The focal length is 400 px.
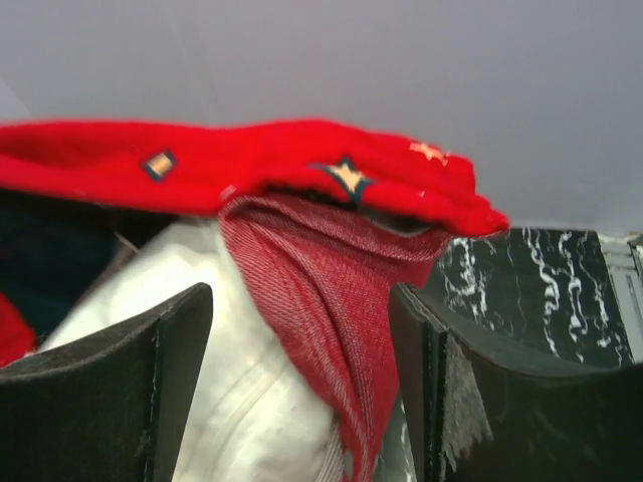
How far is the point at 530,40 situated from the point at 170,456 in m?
0.604

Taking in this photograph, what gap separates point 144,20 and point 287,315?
61.8cm

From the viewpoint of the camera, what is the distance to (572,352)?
2.032 feet

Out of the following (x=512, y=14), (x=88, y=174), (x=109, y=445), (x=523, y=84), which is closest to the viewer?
(x=109, y=445)

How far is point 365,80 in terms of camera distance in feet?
1.971

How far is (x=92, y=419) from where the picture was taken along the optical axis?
0.068m

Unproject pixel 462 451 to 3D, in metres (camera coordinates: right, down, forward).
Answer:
(0.029, 0.042, 0.080)

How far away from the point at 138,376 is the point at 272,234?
3.88 inches

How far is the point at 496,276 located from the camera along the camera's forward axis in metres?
0.715

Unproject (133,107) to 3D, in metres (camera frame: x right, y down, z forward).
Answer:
(-0.352, -0.254, 0.729)

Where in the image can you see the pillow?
(202, 393)

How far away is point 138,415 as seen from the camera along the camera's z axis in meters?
0.086

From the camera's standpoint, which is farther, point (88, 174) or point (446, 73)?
point (446, 73)

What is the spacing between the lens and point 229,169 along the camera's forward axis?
0.672 ft

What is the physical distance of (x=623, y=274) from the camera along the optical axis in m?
0.692

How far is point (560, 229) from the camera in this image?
75.5 cm

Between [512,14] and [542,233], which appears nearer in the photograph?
[512,14]

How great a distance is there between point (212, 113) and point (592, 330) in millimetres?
742
